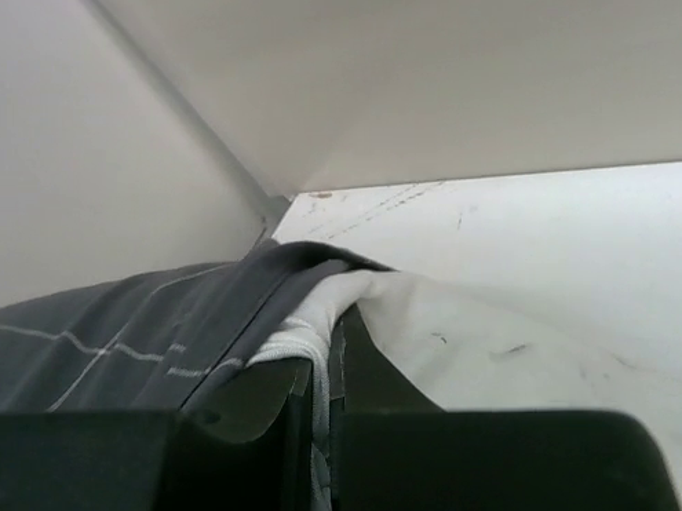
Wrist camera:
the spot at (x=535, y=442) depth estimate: 32 mm
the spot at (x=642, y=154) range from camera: 480 mm
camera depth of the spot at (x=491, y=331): 406 mm
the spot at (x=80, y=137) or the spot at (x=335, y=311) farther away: the spot at (x=80, y=137)
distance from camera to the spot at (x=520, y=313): 438 mm
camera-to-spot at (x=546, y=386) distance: 361 mm
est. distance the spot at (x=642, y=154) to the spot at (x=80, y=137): 619 mm
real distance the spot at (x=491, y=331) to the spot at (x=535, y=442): 390 mm
